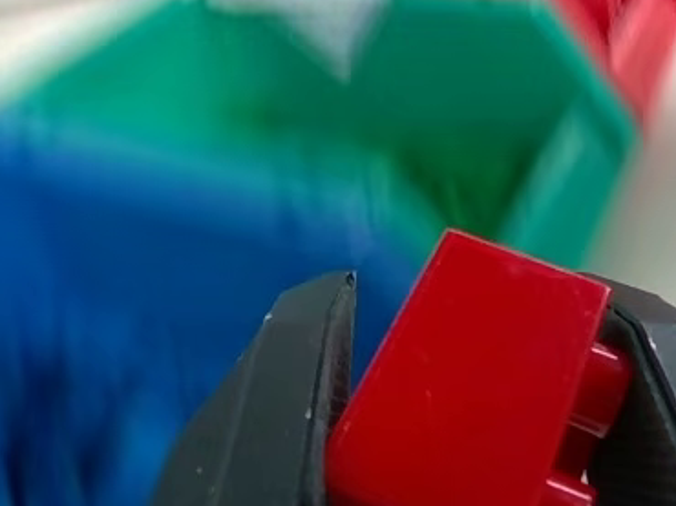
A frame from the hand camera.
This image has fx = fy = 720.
How far is the point at [121, 26] from the point at [424, 442] in cm? Answer in JSON. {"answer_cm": 21.7}
Who is nearer to the camera, the point at [145, 432] or the point at [296, 114]? Answer in JSON. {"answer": "point at [145, 432]"}
So which is further, the point at [159, 384] or the point at [121, 26]? Answer in JSON. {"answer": "point at [121, 26]"}
Could you estimate how far the point at [607, 53] is from the camera in cm? Answer in JSON. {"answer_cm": 25.7}
Tell me the distance from the viewpoint to the point at [424, 442]. Report lengths in cm. Answer in JSON. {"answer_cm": 7.1}
How far is the point at [70, 83] from where the picture was taken in cm? Answer in JSON. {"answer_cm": 23.3}
